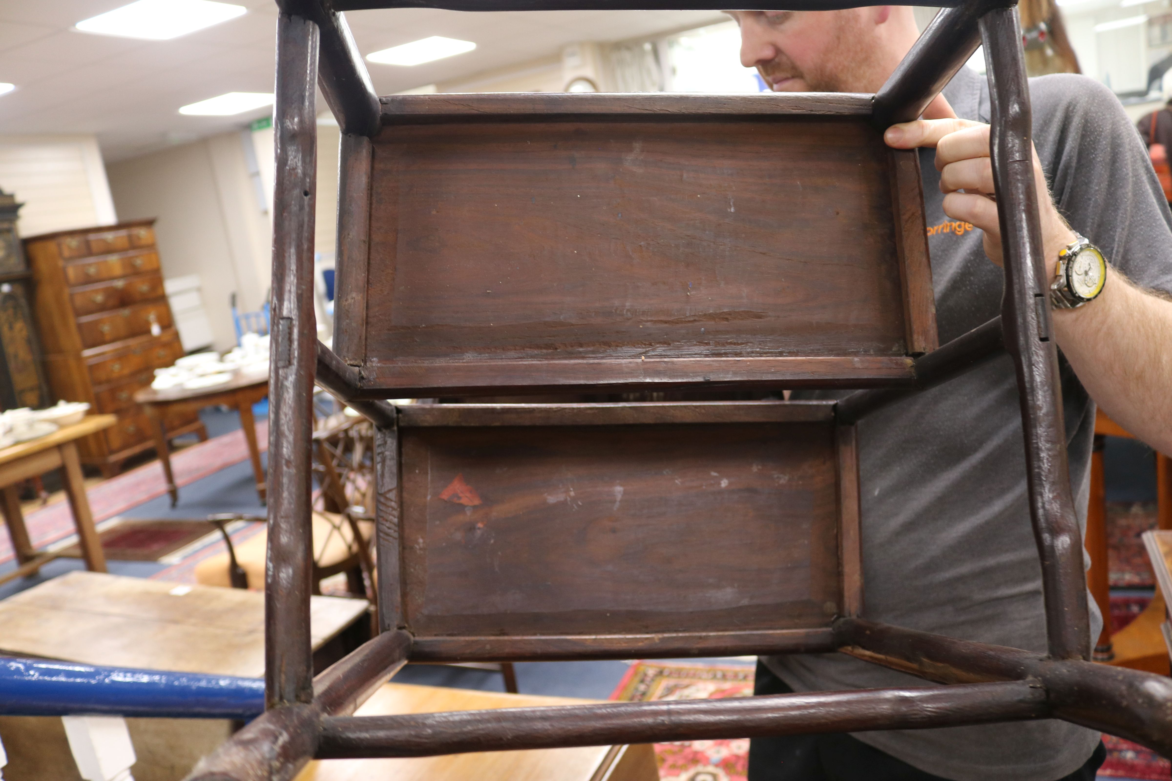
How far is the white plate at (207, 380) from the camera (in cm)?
481.2
